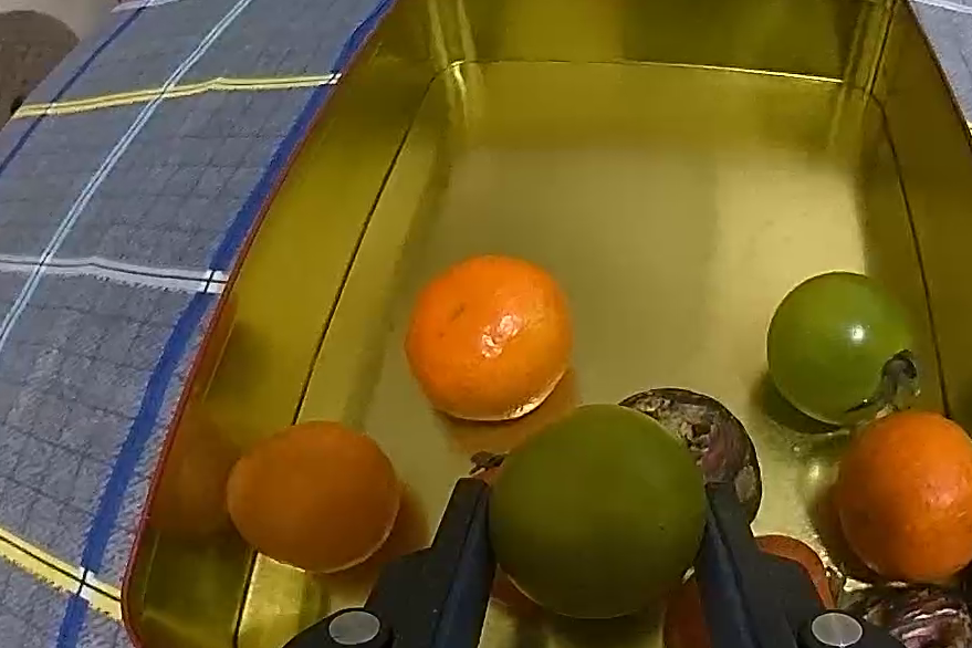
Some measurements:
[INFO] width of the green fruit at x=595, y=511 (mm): 33
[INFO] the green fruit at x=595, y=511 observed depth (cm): 9.8
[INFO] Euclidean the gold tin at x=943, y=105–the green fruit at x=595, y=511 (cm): 15.3
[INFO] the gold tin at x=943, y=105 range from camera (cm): 16.9
